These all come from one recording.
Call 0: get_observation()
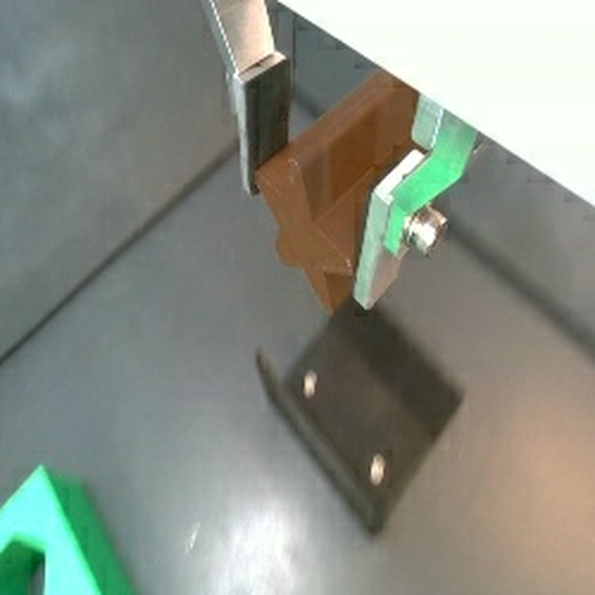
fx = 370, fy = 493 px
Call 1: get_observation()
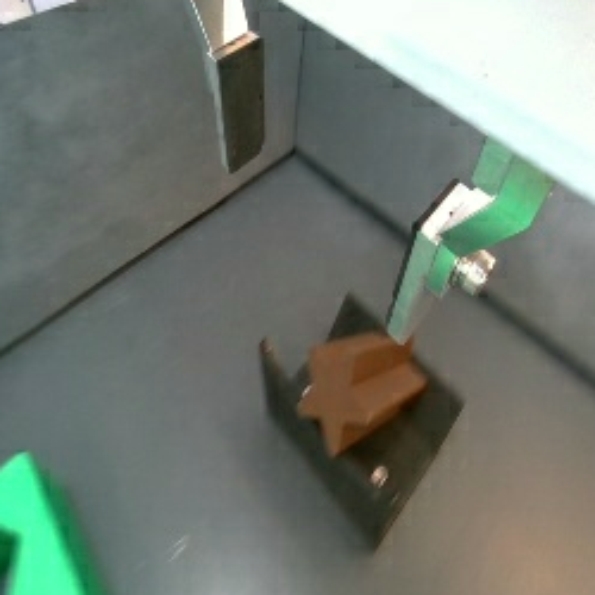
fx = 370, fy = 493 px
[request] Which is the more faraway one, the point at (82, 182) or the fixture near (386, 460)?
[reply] the point at (82, 182)
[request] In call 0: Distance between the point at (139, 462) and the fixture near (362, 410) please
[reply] 196 millimetres
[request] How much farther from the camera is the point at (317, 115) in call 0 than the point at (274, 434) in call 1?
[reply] 144 millimetres
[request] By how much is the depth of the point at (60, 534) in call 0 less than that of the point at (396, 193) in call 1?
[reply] 182 millimetres
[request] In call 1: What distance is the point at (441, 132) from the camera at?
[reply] 415 millimetres
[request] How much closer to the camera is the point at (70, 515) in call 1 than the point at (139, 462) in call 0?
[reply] 44 millimetres
